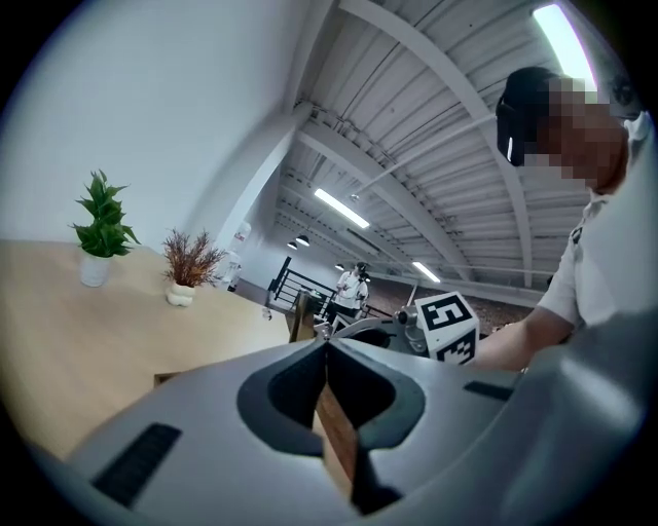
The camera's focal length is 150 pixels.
**Tell me if pixel column 451, row 287 is nearer to the camera than 600 cm.**
yes

**What's the camera depth reading for pixel column 213, row 165? Measure in centimeters. Roughly is fine.**
96

**How far is pixel column 311, row 179 from me, looking through this camera? Measure in centimeters. Roughly is fine.**
316

